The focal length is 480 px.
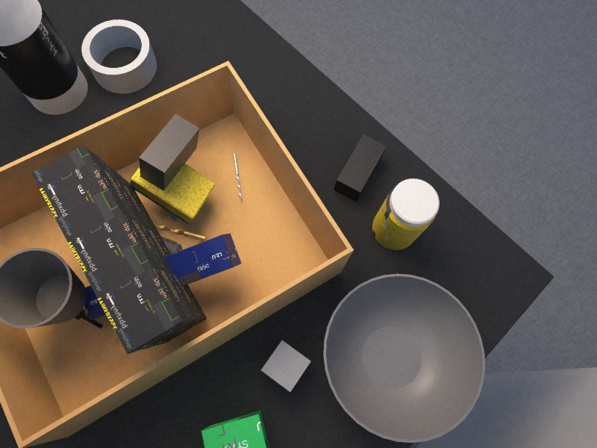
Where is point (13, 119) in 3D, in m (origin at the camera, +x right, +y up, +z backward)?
(-0.430, 0.157, -0.723)

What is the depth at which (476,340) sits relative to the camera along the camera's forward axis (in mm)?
586

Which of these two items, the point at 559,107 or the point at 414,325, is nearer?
the point at 414,325

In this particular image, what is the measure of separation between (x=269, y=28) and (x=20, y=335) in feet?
1.928

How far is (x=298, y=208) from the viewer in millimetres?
676

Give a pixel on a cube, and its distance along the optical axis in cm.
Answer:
(286,366), 58.6 cm

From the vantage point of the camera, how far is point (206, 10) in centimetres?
80.4

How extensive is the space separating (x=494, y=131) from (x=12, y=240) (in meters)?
1.328

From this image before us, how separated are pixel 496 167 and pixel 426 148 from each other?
0.216 metres

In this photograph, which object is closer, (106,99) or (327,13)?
(106,99)

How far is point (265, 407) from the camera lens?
611 mm

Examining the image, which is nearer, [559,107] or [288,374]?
[288,374]

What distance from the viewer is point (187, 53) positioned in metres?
0.775

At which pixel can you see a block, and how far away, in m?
(359, 168), 0.683 m

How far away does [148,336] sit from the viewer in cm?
46.6

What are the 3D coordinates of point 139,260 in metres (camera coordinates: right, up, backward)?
(-0.158, -0.036, -0.479)

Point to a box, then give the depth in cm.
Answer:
[118,250], 48.0 cm

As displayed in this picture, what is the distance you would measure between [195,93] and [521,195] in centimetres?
111.1

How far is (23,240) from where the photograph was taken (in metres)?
0.662

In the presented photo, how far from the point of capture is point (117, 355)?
0.620 metres
